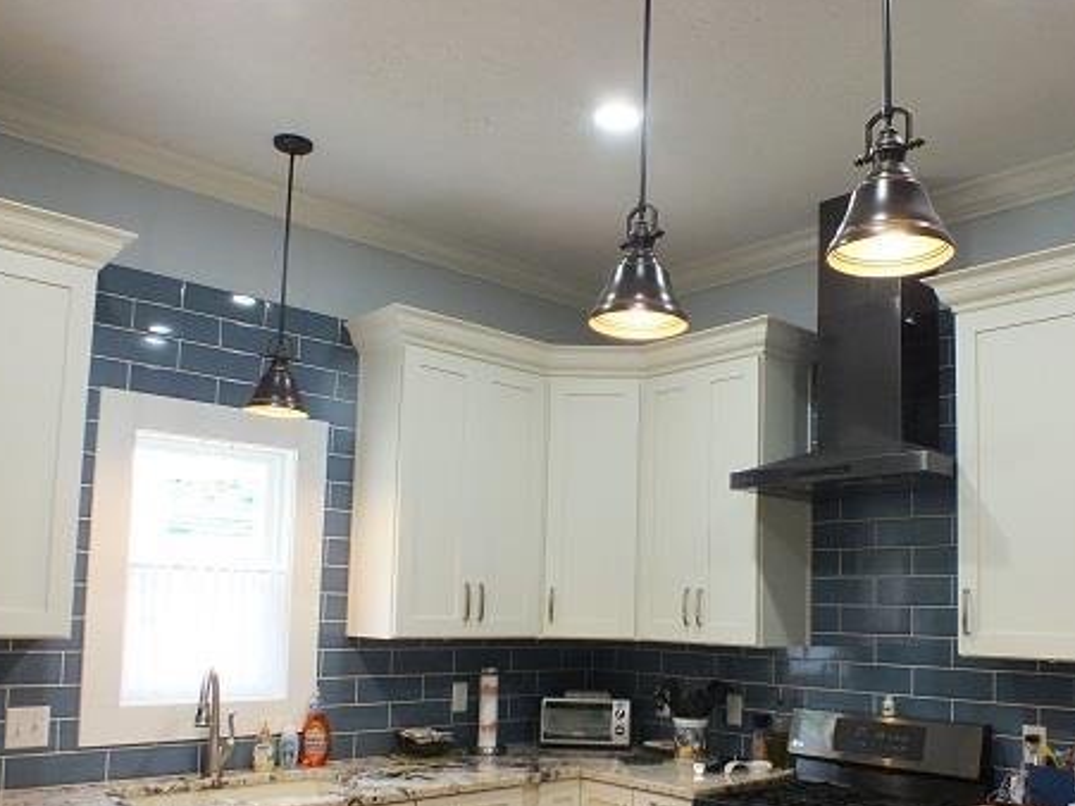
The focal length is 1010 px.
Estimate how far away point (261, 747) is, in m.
3.46
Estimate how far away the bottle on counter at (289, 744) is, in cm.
351.2
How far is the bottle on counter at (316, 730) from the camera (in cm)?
358.6
